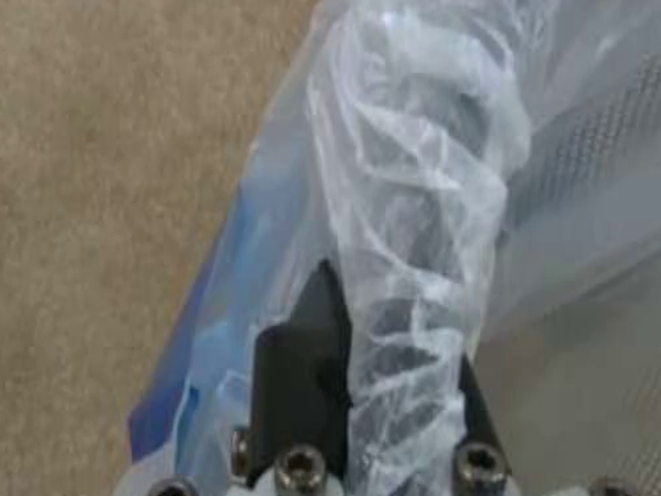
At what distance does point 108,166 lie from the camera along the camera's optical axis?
47.4 centimetres

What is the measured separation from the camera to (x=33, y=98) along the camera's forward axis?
1.584 feet

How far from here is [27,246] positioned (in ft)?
1.418

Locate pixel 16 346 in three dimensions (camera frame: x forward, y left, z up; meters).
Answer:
(0.402, 0.204, -0.048)

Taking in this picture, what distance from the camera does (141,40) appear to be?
1.745ft

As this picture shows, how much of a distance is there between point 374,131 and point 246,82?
1.406ft

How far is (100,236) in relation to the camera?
0.449 metres

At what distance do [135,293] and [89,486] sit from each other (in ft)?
0.345

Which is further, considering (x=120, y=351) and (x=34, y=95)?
(x=34, y=95)

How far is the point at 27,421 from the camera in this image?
0.384 m

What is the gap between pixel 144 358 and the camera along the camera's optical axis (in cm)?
42.0

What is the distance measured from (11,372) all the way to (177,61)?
0.771 ft

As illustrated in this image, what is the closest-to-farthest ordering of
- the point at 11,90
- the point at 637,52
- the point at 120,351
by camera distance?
the point at 637,52 < the point at 120,351 < the point at 11,90

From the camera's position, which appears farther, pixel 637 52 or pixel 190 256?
pixel 190 256

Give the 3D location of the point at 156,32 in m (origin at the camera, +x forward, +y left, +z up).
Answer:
(0.539, 0.146, 0.135)

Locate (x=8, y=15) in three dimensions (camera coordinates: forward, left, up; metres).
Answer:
(0.510, 0.259, 0.140)

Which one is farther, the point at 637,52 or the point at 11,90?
the point at 11,90

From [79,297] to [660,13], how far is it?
366 mm

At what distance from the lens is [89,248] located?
0.443 m

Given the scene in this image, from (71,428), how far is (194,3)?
302 millimetres

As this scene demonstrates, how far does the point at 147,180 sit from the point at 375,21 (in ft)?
1.220

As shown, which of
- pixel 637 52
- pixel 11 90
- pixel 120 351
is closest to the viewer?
pixel 637 52

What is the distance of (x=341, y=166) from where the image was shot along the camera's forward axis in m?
0.131
